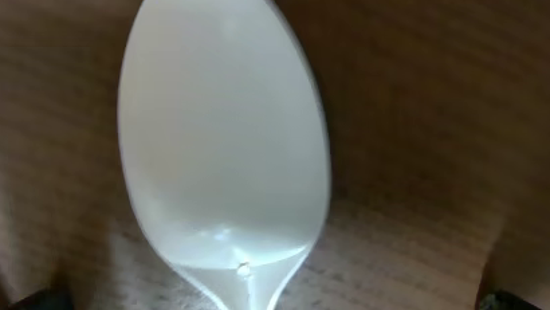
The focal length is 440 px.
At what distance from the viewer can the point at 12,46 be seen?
0.07m

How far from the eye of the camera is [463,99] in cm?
7.9

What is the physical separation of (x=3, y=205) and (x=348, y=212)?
0.226 ft

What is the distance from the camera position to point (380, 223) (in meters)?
0.09

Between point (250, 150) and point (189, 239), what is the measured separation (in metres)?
0.02

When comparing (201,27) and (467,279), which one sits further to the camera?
(467,279)

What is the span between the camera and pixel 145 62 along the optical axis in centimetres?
7.5

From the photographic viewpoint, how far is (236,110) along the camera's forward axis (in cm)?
7.7

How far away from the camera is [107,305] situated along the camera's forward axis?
9.4 cm

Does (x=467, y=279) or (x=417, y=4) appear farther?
(x=467, y=279)

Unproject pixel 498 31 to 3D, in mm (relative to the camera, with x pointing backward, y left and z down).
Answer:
(-75, -38, -21)

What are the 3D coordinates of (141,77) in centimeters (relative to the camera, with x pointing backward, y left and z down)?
(-7.5, 2.3, -1.3)

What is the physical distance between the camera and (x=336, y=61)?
0.251ft

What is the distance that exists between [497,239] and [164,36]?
3.00 inches

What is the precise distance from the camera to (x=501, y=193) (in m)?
0.09

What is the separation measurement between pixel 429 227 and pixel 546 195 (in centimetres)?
2.4

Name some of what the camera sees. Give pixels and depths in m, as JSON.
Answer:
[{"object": "white plastic spoon", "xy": [227, 146], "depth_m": 0.080}]
